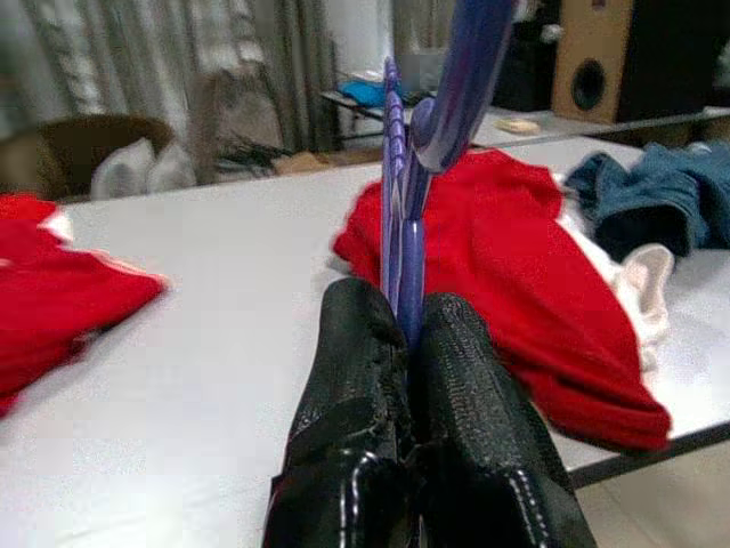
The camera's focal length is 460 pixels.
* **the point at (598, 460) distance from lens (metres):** 0.234
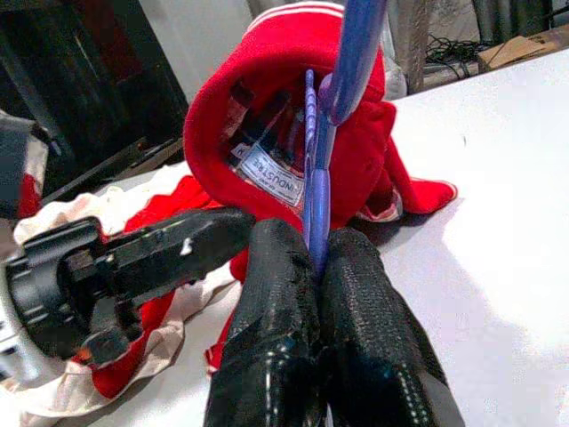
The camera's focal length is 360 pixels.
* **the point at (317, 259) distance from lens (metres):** 0.083
